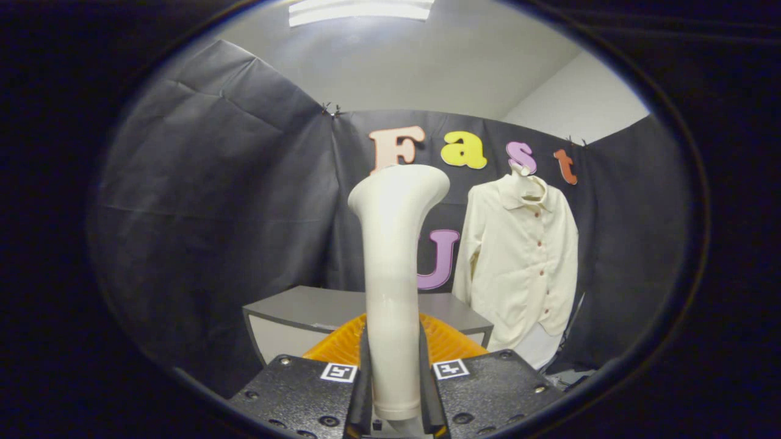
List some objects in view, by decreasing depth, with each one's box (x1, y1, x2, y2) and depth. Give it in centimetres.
1. yellow letter a: [441, 131, 488, 169], 88.7 cm
2. purple letter s: [506, 141, 537, 175], 88.1 cm
3. cream button-up shirt: [452, 173, 578, 351], 47.9 cm

